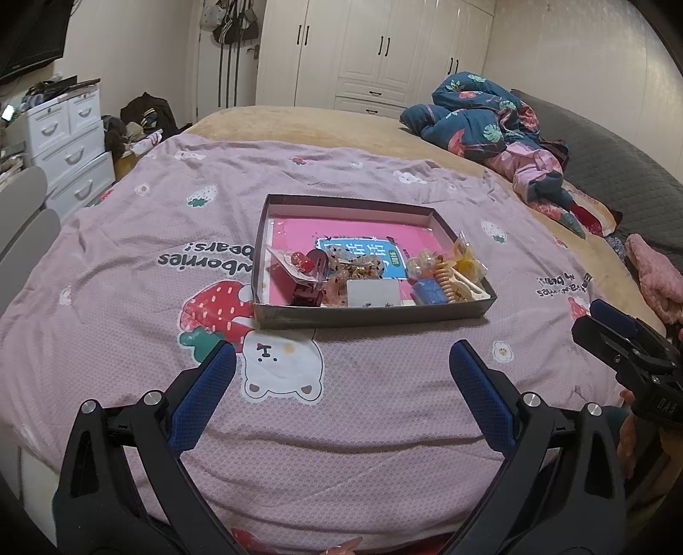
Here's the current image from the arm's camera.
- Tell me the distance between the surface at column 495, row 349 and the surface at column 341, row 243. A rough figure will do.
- ~26cm
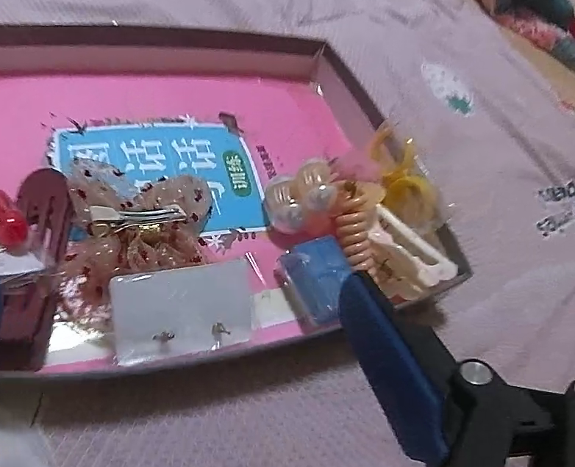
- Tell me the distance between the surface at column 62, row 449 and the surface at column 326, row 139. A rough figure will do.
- ~27cm
